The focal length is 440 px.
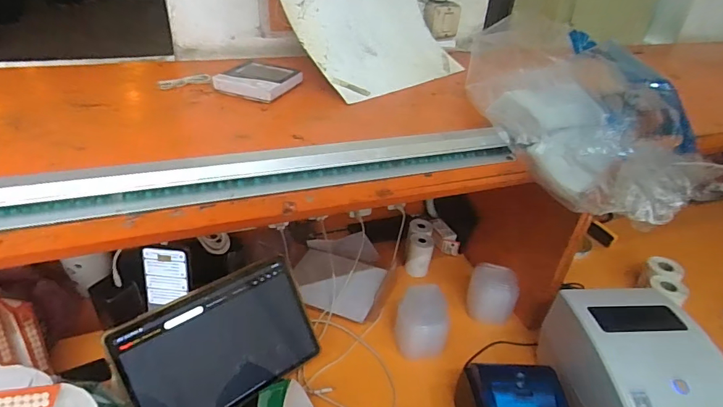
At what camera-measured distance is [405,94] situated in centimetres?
67.9

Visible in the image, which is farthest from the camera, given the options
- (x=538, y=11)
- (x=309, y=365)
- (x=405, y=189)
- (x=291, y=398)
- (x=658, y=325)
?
(x=538, y=11)

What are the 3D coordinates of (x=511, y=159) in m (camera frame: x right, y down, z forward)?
(0.177, -0.052, 0.525)

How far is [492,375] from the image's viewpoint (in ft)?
1.98

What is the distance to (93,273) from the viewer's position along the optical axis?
2.535 feet

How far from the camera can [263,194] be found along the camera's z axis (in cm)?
41.9

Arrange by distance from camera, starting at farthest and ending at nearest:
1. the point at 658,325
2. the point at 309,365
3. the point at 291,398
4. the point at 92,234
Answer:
1. the point at 309,365
2. the point at 291,398
3. the point at 658,325
4. the point at 92,234

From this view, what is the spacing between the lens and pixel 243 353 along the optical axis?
645 mm

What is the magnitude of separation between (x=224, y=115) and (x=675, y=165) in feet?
1.69

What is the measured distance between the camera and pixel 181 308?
57.7 cm

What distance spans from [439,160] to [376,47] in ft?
1.04

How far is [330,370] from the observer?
0.73 m

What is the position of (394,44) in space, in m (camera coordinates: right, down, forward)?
(0.056, -0.274, 0.764)

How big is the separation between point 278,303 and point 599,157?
45.8 centimetres

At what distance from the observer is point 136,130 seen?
1.649 feet

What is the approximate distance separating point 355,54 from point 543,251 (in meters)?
0.46

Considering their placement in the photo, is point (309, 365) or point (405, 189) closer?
point (405, 189)

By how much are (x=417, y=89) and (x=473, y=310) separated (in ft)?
1.38

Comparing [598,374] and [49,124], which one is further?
[598,374]

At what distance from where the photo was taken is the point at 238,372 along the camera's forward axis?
641 mm

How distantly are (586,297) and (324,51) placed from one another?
0.53 m

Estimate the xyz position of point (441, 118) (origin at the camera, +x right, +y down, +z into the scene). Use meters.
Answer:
(0.113, -0.119, 0.623)

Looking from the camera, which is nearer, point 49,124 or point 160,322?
point 49,124
